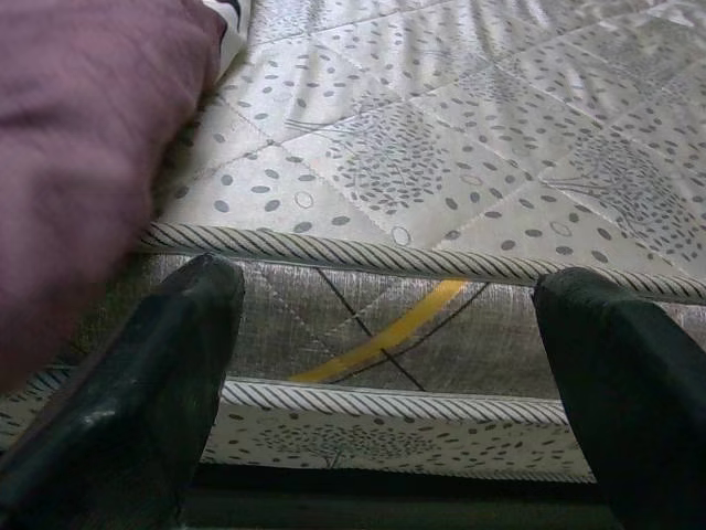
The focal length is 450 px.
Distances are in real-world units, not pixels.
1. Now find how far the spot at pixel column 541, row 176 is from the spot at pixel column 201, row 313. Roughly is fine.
9 in
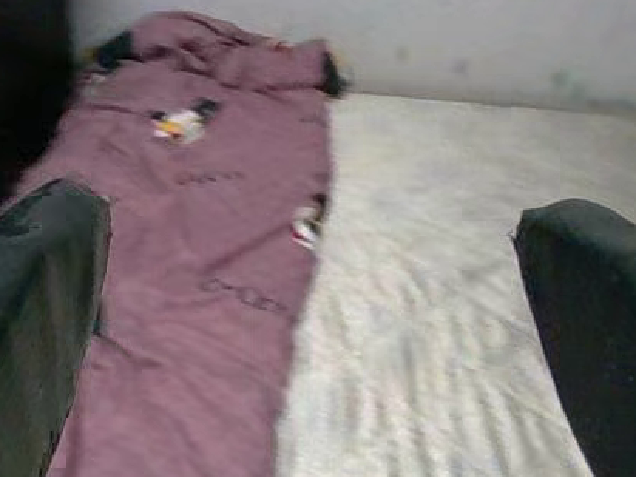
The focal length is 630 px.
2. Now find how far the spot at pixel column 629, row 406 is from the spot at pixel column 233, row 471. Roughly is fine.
18 in
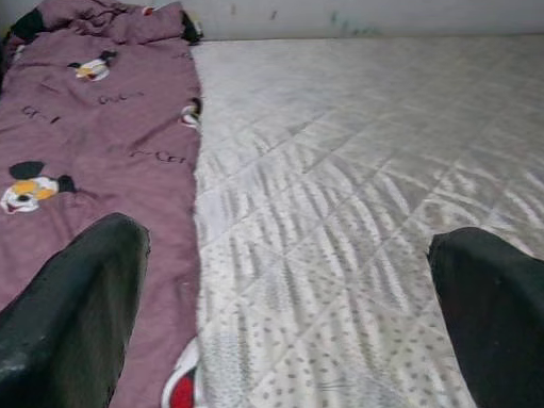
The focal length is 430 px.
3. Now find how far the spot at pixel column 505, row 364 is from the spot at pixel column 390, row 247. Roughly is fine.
22 in
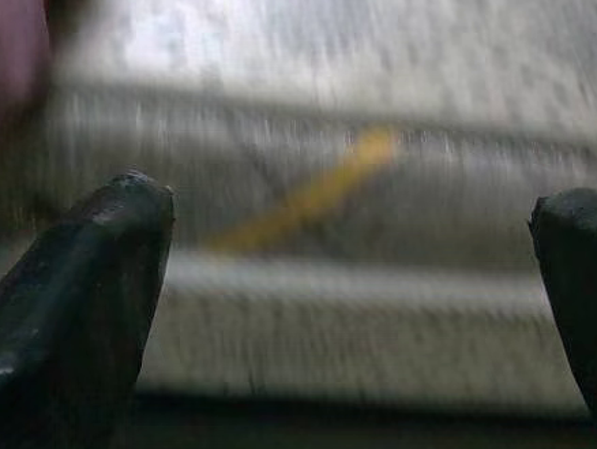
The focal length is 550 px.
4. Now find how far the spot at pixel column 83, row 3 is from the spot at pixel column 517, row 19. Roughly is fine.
8 in
